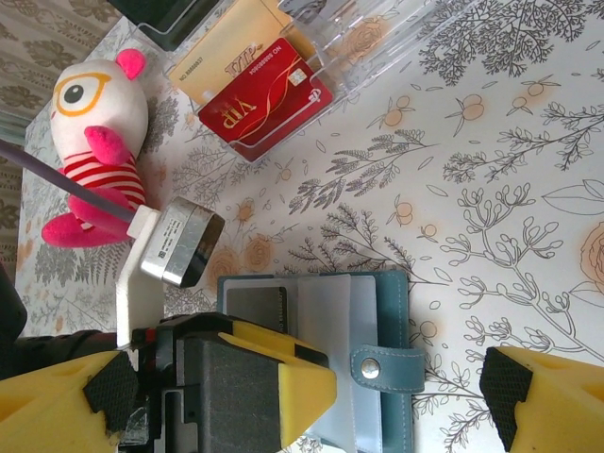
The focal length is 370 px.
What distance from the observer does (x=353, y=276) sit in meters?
0.212

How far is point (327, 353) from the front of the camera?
21.4 centimetres

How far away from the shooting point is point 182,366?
157 mm

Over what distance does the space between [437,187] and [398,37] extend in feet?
0.346

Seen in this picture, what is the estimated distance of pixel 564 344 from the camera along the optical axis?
16.5 cm

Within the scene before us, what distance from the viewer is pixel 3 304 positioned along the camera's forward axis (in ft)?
0.532

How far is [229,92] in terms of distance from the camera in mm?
253

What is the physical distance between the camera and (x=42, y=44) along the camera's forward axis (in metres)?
0.574

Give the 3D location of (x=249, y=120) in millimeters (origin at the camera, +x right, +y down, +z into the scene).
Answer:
(-40, -77, 270)

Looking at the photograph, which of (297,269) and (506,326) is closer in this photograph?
(506,326)

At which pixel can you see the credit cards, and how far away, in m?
[269,103], 0.260 m

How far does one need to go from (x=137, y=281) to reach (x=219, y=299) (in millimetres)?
120

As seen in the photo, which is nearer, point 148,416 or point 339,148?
point 148,416

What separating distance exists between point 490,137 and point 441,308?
9.6cm

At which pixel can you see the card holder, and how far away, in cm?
(392, 322), 20.6 cm

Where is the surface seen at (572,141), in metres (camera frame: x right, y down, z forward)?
(0.128, -0.041, 0.174)

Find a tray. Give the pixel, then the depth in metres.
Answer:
[401,26], 0.238 metres

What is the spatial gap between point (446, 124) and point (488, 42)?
49 millimetres

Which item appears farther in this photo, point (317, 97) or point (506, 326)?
point (317, 97)

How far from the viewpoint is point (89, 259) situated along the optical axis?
1.498ft
